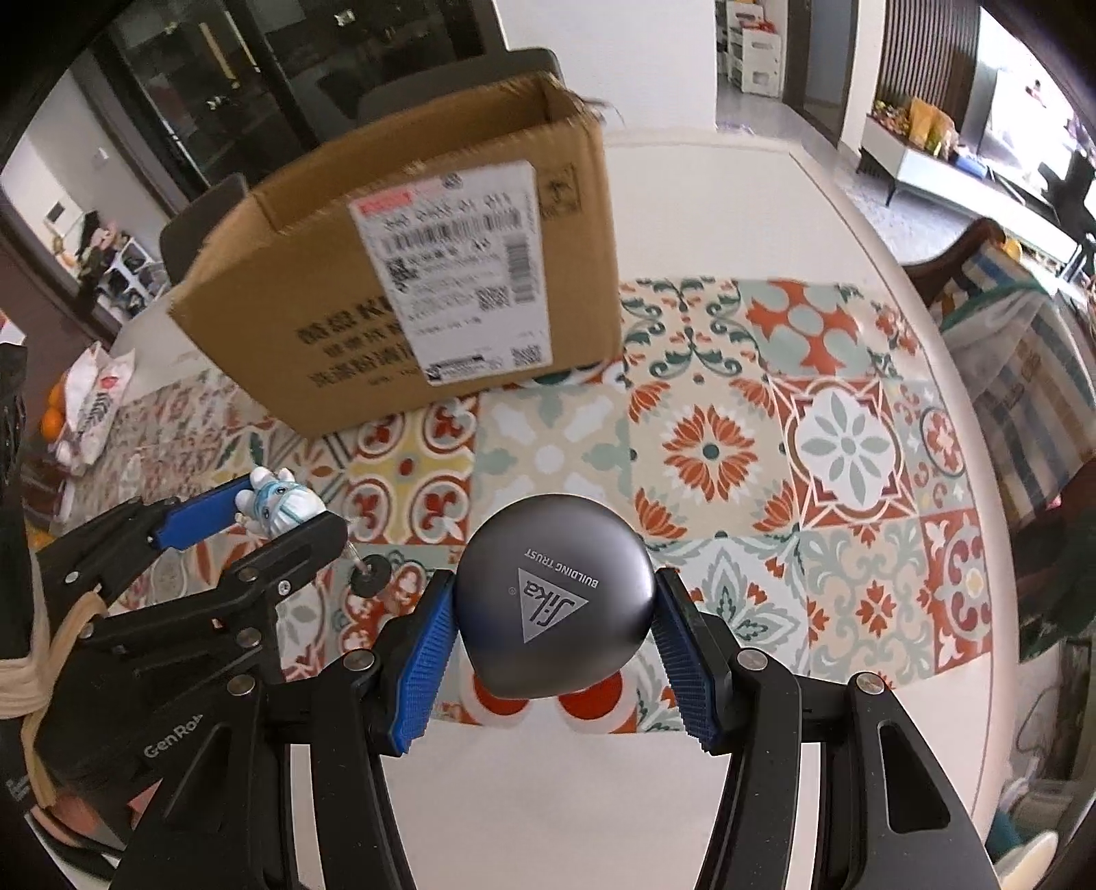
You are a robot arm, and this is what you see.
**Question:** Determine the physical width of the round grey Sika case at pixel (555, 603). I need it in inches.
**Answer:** Approximately 2.0 inches.

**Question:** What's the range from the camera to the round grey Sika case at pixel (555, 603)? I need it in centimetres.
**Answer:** Approximately 9.9 centimetres.

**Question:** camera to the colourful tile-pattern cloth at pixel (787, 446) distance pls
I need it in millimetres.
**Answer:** Approximately 219 millimetres.

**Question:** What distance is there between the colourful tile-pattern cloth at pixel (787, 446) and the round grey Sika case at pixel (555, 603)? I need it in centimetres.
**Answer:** Approximately 18.7 centimetres.

